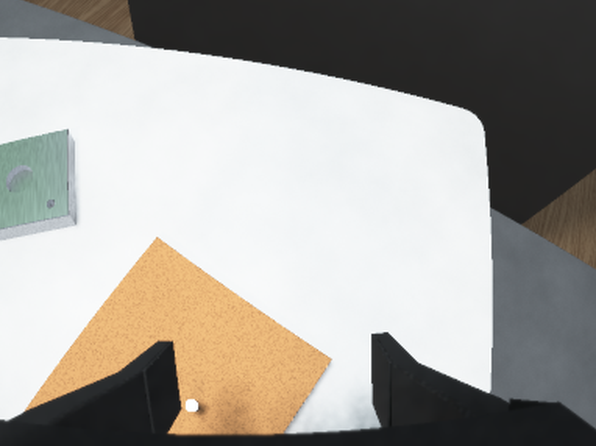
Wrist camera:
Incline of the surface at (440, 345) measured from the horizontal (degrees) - 0 degrees
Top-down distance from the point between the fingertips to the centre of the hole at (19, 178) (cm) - 20 centimeters
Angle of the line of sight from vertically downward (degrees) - 24 degrees
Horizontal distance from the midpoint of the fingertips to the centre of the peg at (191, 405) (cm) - 3 centimeters
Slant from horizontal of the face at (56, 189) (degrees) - 0 degrees
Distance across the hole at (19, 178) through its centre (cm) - 2 centimeters
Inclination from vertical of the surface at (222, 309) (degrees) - 90 degrees
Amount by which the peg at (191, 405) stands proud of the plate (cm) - 2 centimeters
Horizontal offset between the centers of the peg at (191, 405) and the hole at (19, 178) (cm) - 18 centimeters
